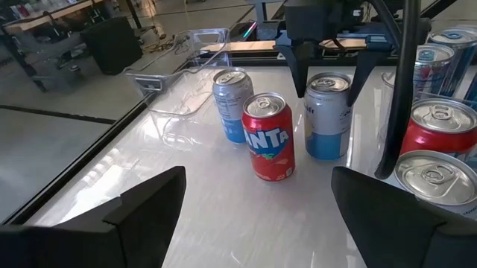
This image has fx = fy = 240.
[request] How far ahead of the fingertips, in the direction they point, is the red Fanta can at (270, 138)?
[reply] 18.0 cm
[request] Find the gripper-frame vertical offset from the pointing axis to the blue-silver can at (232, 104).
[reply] down 2.9 cm
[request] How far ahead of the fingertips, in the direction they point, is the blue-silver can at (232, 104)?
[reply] 28.2 cm
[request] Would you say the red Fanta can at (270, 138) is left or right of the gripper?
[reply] right
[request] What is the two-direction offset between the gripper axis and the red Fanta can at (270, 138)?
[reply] right 2.6 cm and down 4.7 cm
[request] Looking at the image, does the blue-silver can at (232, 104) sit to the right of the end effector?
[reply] no
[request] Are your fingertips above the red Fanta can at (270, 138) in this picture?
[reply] no
